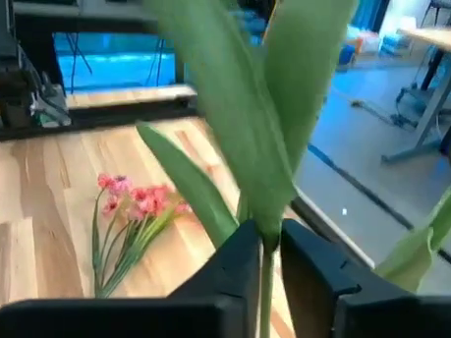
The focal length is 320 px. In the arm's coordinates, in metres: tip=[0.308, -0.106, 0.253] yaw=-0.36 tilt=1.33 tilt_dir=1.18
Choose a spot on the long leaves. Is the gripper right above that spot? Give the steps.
Long leaves: pixel (247, 117)
Going straight down, the gripper lands at: (272, 231)
Error right in the picture ≈ -0.013 m
Error up in the picture ≈ 0.014 m
Picture right, in the arm's axes = (cos(yaw), sin(yaw)) = (cos(-0.36), sin(-0.36)) = (0.936, -0.352)
Picture up, in the arm's axes = (-sin(yaw), cos(yaw)) = (0.352, 0.936)
Move = error right × picture right + error up × picture up = -0.013 × (0.936, -0.352) + 0.014 × (0.352, 0.936) = (-0.007, 0.018) m
Goal = tip + move = (0.308, -0.106) + (-0.007, 0.018) = (0.301, -0.088) m
Distance to move = √((-0.007)² + 0.018²) = 0.019 m
Lined up (within 0.02 m)? 0.019 < 0.02, so yes
